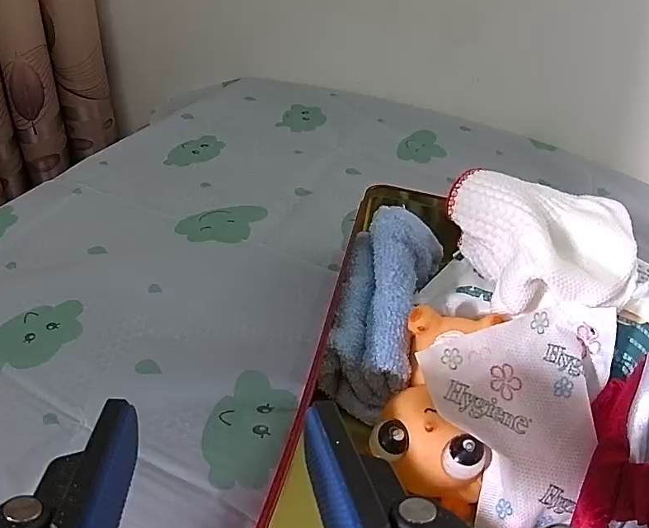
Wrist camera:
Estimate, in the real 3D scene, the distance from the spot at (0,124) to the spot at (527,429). I'd say 71.3 cm.
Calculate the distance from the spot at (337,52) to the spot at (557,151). Close to 27.0 cm.
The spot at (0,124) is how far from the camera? It's roughly 58.2 cm from the lens.
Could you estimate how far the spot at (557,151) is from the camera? That's 49.6 cm.
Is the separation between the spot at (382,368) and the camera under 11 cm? nope
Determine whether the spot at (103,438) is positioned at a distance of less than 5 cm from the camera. nope
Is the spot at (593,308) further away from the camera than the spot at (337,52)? nope
